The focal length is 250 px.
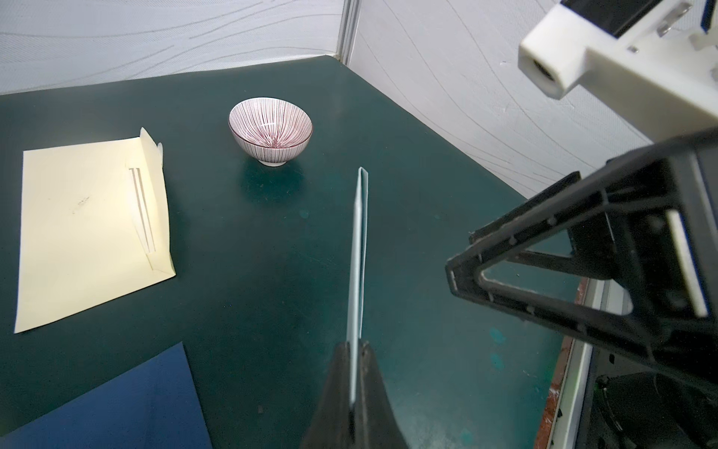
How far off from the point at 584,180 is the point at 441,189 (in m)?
0.366

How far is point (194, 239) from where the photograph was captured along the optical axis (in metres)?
0.282

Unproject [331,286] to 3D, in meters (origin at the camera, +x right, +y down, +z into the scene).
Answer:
(-0.028, 0.075, 0.288)

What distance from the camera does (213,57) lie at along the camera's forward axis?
0.499m

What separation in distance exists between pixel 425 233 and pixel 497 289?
0.884ft

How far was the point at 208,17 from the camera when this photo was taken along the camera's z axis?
454 millimetres

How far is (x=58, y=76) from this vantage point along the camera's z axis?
37.0cm

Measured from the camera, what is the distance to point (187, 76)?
468 millimetres

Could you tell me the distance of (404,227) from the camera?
1.213 feet

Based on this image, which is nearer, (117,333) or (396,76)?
(117,333)

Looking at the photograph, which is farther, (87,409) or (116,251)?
(116,251)

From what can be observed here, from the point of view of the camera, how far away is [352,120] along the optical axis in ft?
1.674

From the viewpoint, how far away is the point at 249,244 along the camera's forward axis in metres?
0.295

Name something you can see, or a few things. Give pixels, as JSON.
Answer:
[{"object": "envelope", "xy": [358, 248]}]

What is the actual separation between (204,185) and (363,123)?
31.6cm

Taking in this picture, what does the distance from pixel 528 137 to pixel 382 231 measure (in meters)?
0.368

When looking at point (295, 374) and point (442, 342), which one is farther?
point (442, 342)

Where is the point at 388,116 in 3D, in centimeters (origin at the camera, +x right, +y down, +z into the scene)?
(7.4, -20.7, 55.7)
